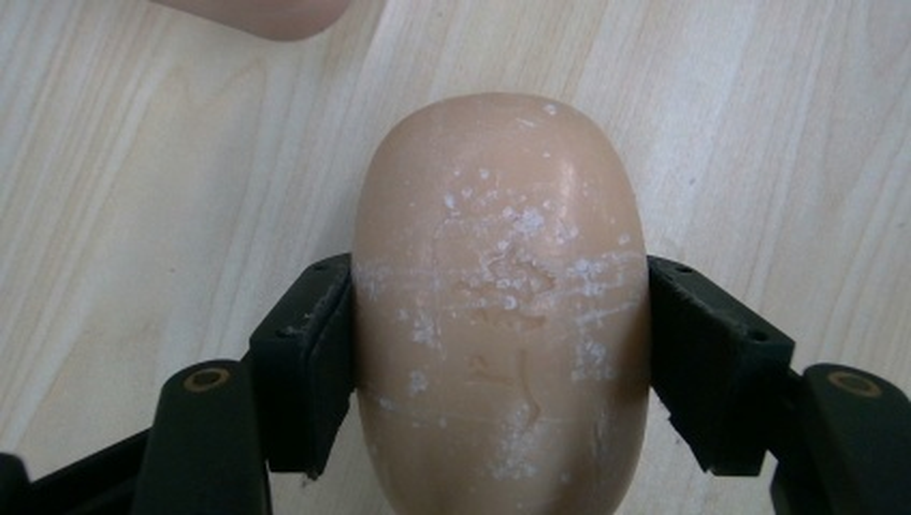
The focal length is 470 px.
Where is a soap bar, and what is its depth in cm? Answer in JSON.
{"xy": [497, 254], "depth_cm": 7.2}
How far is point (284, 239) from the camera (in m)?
0.130
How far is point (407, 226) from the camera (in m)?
0.076
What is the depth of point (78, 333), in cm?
13.0
